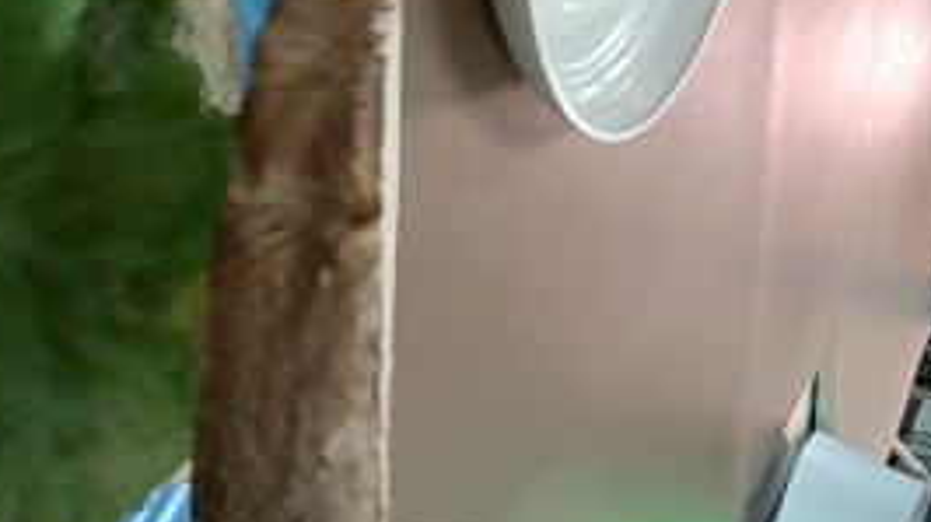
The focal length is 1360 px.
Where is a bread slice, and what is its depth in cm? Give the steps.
Location: (292, 443)
Edges: (202, 400), (384, 404)
Size in the image = √((384 − 202)² + (404 − 400)²) = 182 px
True size ≈ 1.7 cm
Distance from the camera = focal length × true size / size in the image = 1360 × 1.7 / 182 = 12.7 cm
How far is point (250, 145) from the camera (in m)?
0.138
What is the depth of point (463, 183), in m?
0.422
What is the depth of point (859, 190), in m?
0.996
